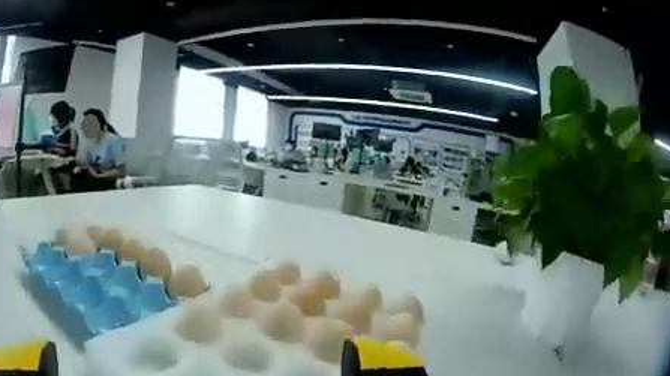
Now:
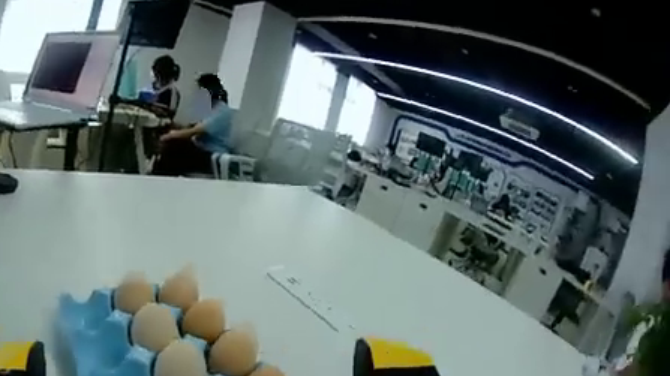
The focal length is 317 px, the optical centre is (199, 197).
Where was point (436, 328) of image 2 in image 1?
[314, 246]
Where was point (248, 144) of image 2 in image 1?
[146, 167]
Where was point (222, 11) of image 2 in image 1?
[106, 48]
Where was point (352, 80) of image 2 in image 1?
[241, 89]
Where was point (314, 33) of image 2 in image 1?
[195, 53]
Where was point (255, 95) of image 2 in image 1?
[148, 120]
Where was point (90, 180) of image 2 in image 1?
[22, 202]
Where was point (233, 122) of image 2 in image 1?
[128, 150]
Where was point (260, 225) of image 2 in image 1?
[156, 211]
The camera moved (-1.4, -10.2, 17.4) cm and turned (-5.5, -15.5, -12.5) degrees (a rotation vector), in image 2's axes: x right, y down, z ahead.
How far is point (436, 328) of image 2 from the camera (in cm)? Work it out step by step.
In image 1: (314, 246)
Lens distortion: too large to triangulate
Depth ≈ 38.0 cm
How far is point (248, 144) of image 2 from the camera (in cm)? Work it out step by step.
In image 1: (146, 167)
Lens distortion: small
Without the rotation = (146, 167) rotated by (5.5, 15.5, 12.5) degrees = (243, 135)
Shift in y = 135 − 144 = -9 px, too small to triangulate
Depth ≈ 236.9 cm
